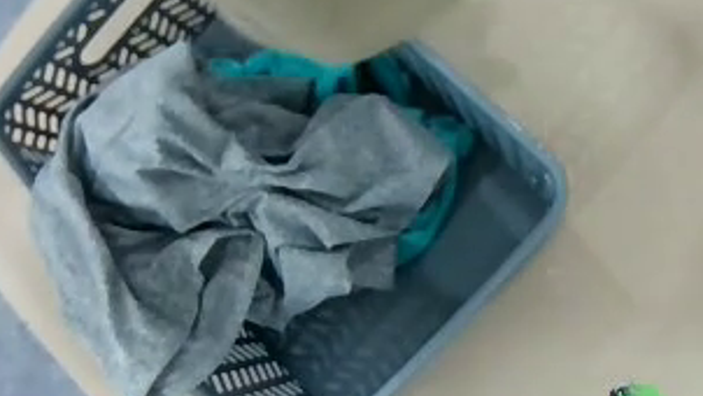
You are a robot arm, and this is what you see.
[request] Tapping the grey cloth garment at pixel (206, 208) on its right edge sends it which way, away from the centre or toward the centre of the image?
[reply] Away from the centre.
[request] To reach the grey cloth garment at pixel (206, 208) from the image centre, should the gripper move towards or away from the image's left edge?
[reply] Towards.
